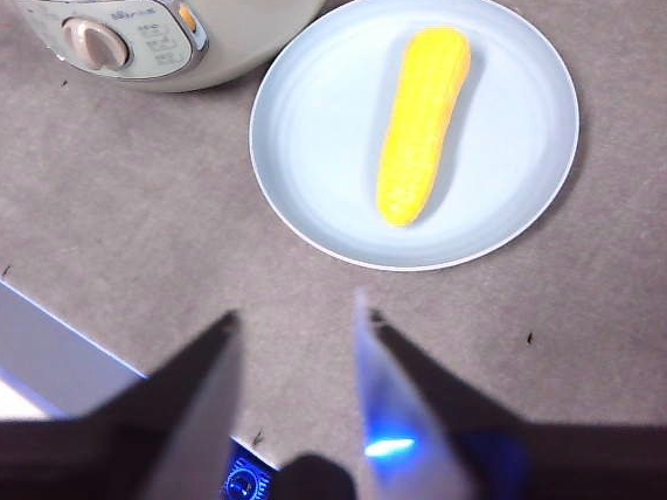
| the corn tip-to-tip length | 13 cm |
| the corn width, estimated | 3 cm |
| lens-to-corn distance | 31 cm |
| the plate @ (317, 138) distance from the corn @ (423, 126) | 8 cm |
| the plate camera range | 36 cm |
